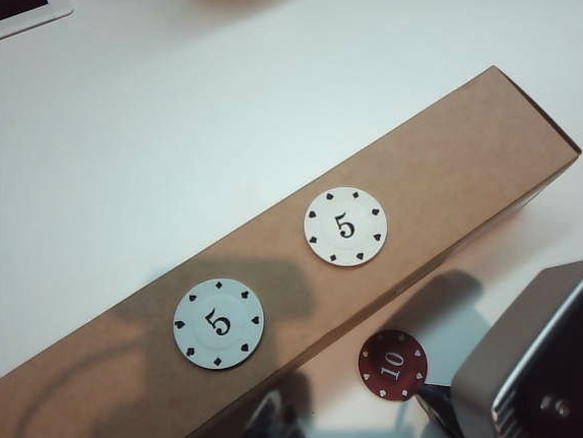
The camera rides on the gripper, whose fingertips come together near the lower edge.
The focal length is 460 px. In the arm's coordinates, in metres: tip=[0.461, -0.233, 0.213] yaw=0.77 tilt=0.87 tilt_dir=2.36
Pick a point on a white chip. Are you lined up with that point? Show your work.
White chip: pixel (220, 315)
Going straight down, the gripper lands at: (308, 420)
Error right in the picture ≈ -0.036 m
Error up in the picture ≈ 0.042 m
Picture right, in the arm's axes = (cos(yaw), sin(yaw)) = (cos(0.77), sin(0.77)) = (0.718, 0.696)
Picture up, in the arm's axes = (-sin(yaw), cos(yaw)) = (-0.696, 0.718)
Move = error right * picture right + error up * picture up = -0.036 * (0.718, 0.696) + 0.042 * (-0.696, 0.718) = (-0.055, 0.005) m
Target = tip + move = (0.461, -0.233) + (-0.055, 0.005) = (0.406, -0.228) m
Distance to move = sqrt((-0.055)^2 + 0.005^2) = 0.055 m
Lined up (within 0.02 m)? 0.055 >= 0.02, so no
